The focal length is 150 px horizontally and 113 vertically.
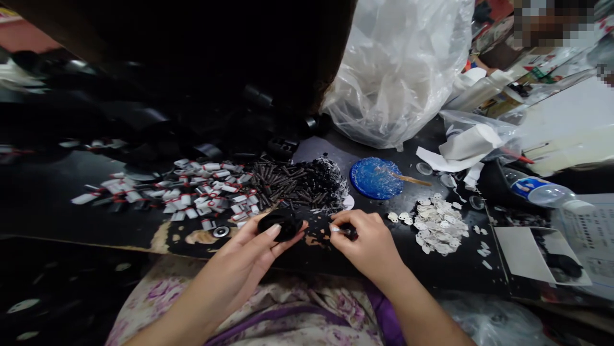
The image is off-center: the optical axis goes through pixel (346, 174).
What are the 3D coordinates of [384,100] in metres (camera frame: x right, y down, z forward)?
(0.078, -0.199, 0.315)

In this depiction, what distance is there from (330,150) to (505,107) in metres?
0.659

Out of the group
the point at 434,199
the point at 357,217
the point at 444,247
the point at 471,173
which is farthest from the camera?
the point at 471,173

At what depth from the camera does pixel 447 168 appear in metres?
0.438

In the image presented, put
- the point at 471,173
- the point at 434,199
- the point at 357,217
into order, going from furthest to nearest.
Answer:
the point at 471,173 → the point at 434,199 → the point at 357,217

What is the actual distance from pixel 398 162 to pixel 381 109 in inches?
6.98

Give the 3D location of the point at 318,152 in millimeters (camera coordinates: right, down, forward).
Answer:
(-60, -57, 330)

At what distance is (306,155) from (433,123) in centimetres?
54.2

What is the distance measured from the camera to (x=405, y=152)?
1.416ft

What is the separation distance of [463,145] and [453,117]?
13.5 cm

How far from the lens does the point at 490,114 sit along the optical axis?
0.572 metres

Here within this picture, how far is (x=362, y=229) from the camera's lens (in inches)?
7.87

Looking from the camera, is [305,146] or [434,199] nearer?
[305,146]

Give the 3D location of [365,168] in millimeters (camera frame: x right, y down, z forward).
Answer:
(40, -10, 318)

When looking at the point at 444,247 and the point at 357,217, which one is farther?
the point at 444,247

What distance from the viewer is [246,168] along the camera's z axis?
0.806ft

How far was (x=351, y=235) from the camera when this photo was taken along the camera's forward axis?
0.710 ft

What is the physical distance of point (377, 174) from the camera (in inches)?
12.45

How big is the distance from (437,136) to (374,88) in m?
0.299

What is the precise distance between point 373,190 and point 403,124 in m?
0.190

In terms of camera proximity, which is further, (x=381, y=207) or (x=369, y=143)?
(x=369, y=143)

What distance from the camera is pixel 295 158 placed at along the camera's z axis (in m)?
0.304

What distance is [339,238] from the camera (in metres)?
0.208
